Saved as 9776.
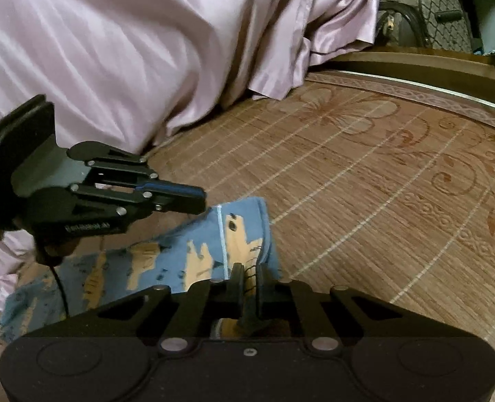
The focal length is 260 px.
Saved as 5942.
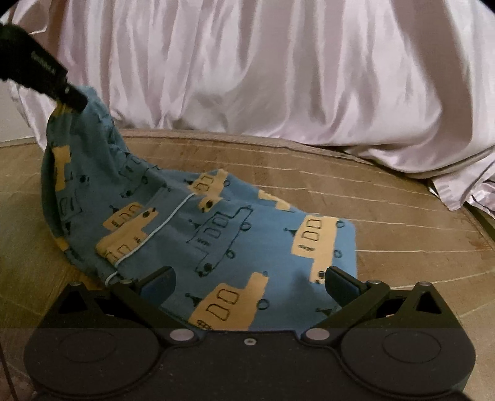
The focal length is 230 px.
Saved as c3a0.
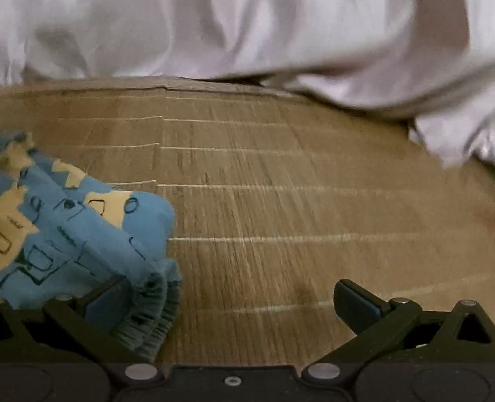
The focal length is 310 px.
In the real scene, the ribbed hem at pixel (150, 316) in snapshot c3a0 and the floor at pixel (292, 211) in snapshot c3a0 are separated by 6 in, point to point.
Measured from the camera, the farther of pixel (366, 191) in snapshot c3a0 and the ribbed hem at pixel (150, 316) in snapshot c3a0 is pixel (366, 191) in snapshot c3a0.
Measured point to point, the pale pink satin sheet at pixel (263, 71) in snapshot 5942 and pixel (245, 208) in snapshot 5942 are 12 in apart.
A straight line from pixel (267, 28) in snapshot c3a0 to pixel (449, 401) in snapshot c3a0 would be 17 in long.
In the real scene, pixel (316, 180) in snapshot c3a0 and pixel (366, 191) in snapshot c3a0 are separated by 2 in, point to point.
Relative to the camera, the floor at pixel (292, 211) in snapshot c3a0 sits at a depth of 10 in.
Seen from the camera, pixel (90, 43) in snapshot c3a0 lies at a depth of 14 in.
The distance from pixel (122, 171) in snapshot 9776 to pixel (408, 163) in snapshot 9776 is 10 in.
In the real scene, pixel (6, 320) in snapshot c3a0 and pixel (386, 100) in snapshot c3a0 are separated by 18 in, point to point.
